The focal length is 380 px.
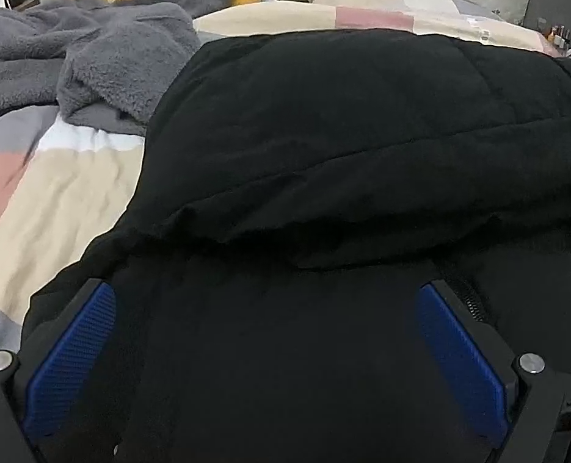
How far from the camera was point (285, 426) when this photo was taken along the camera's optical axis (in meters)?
0.169

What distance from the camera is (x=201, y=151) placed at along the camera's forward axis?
0.740 feet

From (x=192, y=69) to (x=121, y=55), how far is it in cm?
20.4

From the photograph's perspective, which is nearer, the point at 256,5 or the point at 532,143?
the point at 532,143

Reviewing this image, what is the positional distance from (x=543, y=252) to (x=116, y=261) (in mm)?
308

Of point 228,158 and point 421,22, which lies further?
point 421,22

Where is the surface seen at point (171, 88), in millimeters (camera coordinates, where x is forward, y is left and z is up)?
(272, 90, 112)

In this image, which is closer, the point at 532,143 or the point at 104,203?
the point at 532,143

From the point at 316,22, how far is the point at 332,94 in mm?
511

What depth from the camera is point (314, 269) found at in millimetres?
242

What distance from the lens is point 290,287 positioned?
232 millimetres

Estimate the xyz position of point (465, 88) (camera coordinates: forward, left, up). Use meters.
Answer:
(0.231, -0.130, 0.096)

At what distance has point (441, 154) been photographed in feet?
0.709

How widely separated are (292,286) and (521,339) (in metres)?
0.148

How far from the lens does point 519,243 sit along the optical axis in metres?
0.248

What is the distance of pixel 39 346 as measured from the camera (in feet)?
0.247

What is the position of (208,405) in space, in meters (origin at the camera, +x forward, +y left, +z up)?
(0.178, 0.038, -0.092)

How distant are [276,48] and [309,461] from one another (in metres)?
0.259

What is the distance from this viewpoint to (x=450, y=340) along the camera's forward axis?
9.3 cm

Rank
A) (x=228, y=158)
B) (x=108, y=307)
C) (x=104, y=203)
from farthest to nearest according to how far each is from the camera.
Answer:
(x=104, y=203), (x=228, y=158), (x=108, y=307)

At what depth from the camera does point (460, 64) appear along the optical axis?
0.243 m

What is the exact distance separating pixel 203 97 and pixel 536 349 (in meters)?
0.274

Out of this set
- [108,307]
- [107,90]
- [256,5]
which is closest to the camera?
[108,307]
